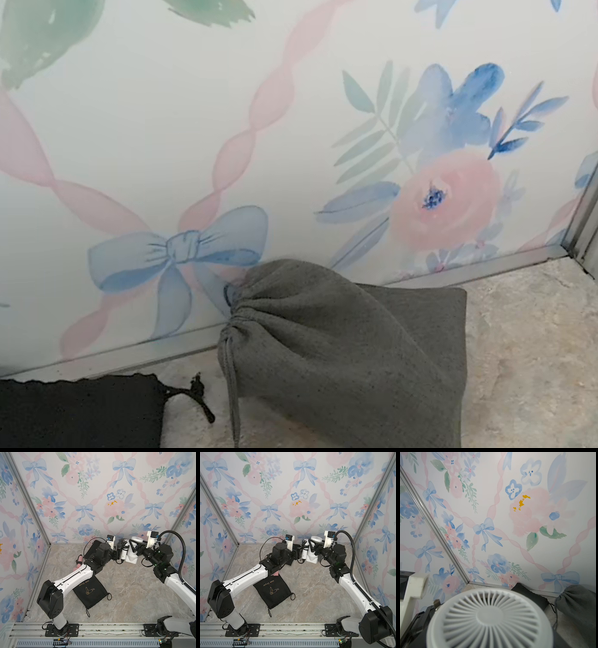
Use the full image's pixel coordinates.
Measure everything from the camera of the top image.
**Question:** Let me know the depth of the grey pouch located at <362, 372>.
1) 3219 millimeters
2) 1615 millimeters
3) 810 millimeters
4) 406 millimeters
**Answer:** 4

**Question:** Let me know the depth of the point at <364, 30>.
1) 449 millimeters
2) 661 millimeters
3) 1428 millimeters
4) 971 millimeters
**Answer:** 1

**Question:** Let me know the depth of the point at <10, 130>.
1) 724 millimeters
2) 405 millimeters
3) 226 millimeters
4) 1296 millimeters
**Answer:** 2

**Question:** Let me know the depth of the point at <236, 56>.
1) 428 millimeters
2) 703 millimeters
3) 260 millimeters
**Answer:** 1

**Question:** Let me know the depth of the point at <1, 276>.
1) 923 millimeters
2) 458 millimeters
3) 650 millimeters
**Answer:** 2

